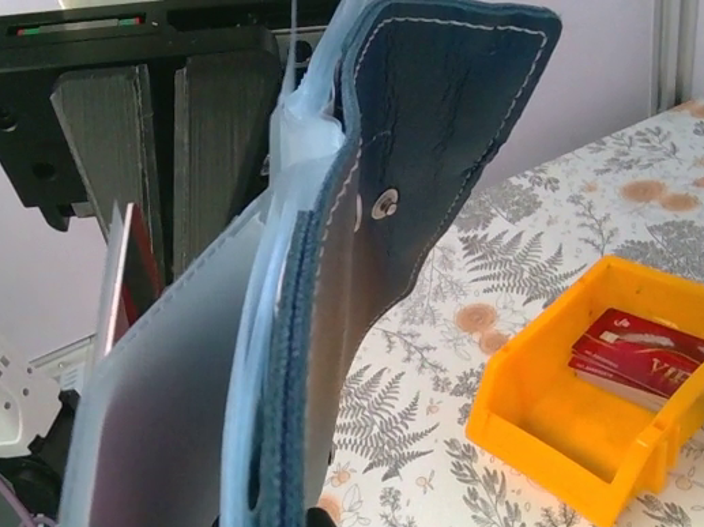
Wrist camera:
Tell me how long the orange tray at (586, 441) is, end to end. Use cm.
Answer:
18.2 cm
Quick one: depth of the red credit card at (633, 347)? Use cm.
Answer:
44.5 cm
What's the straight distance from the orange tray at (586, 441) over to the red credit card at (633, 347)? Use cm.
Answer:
8.1 cm
